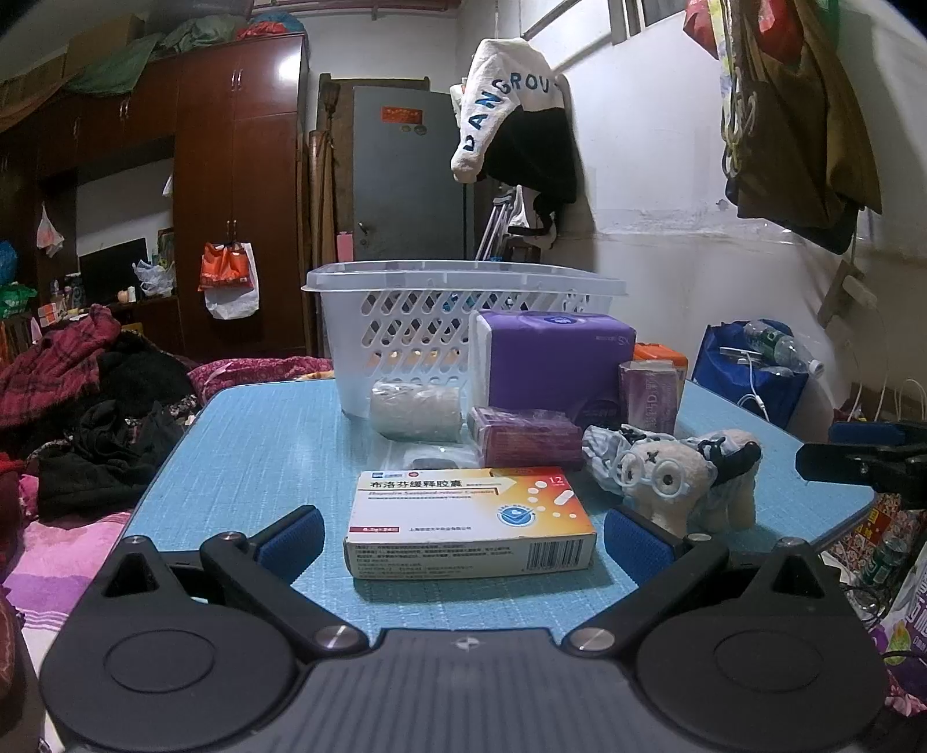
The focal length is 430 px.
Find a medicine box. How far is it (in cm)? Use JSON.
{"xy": [470, 524], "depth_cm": 20.5}
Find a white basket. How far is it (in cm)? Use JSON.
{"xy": [406, 313], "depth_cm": 33.4}
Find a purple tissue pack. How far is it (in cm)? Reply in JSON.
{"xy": [555, 359], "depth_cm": 30.0}
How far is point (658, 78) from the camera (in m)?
0.853
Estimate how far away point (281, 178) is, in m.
1.998
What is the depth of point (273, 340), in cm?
230.2
